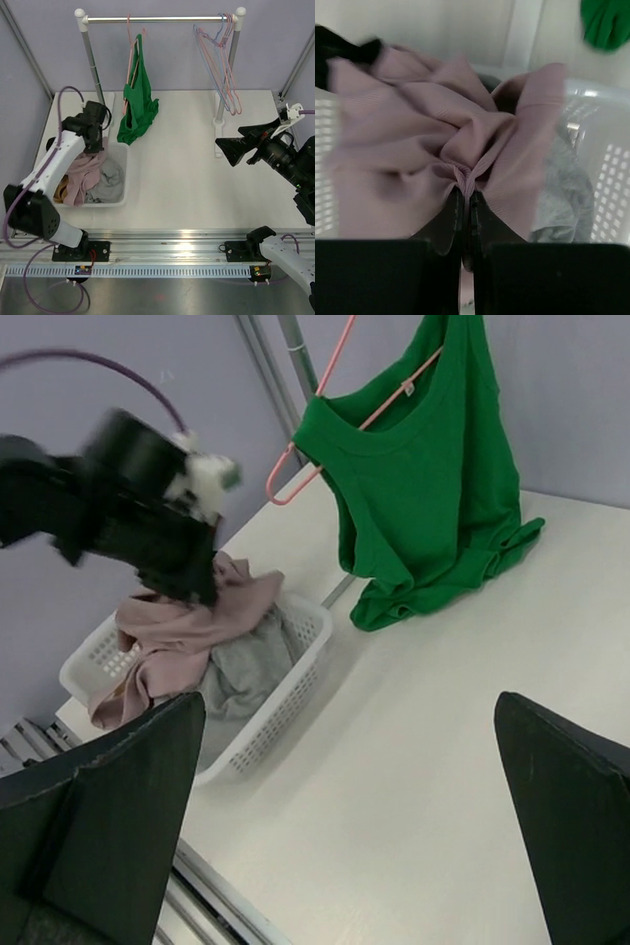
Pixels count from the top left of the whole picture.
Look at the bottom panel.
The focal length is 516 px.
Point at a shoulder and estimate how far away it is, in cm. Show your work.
Pixel: (330, 434)
Opposite edges: (315, 466), (350, 424)
Apparent size = √((350 - 315)² + (466 - 424)²) = 55 px
Physical size ≈ 5.2 cm
Distance from the camera = focal length × physical size / apparent size = 516 × 5.2 / 55 = 48.8 cm
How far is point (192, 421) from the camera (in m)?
0.886
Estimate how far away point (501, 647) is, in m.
0.653
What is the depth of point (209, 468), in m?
0.494
